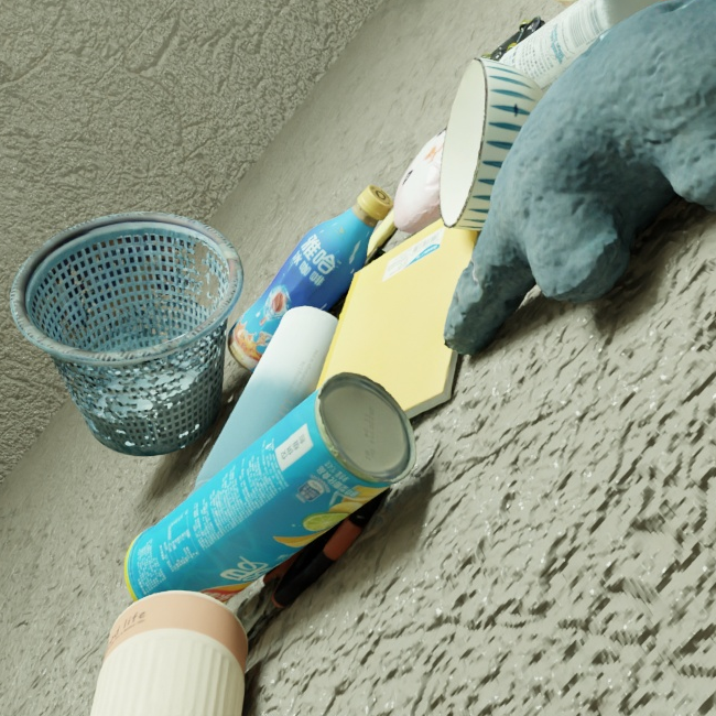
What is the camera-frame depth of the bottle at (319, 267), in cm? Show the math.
Edges: (383, 189), (243, 368)
True size parallel to the image plane ≈ 21.4 cm
Size in the image = √((383 − 243)² + (368 − 189)²) = 227 px
Focal length ≈ 1010 px
Distance = focal length × true size / size in the image = 1010 × 21.4 / 227 = 95.2 cm
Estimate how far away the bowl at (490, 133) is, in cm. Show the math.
Edges: (514, 68), (445, 225)
True size parallel to the image plane ≈ 11.8 cm
Size in the image = √((514 − 445)² + (225 − 68)²) = 171 px
Distance = focal length × true size / size in the image = 1010 × 11.8 / 171 = 69.7 cm
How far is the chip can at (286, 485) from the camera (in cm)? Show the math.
Edges: (136, 599), (388, 393)
True size parallel to the image plane ≈ 19.6 cm
Size in the image = √((388 − 136)² + (599 − 393)²) = 325 px
Distance = focal length × true size / size in the image = 1010 × 19.6 / 325 = 60.9 cm
